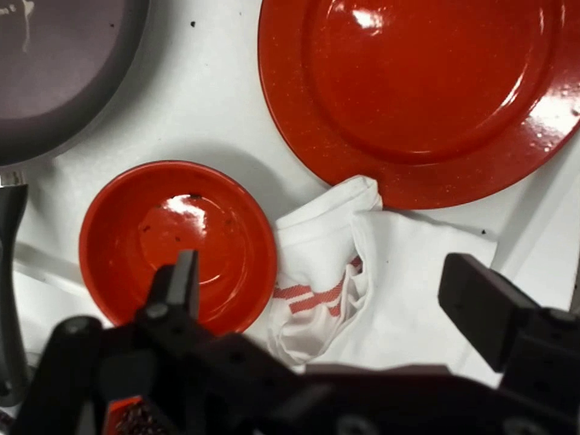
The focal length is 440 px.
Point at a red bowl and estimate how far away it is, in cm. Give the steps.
Location: (171, 207)
Endpoints: (80, 236), (276, 254)
Size in pixels = √((276 − 80)² + (254 − 236)²) = 197 px
Physical size ≈ 16.3 cm
Distance = focal length × physical size ÷ size in pixels = 440 × 16.3 ÷ 197 = 36.4 cm
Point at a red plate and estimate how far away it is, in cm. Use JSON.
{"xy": [431, 94], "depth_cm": 35.7}
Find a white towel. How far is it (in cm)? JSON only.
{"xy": [356, 315], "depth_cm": 34.4}
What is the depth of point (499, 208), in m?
0.376
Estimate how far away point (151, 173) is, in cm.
35.7
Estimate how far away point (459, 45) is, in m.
0.345
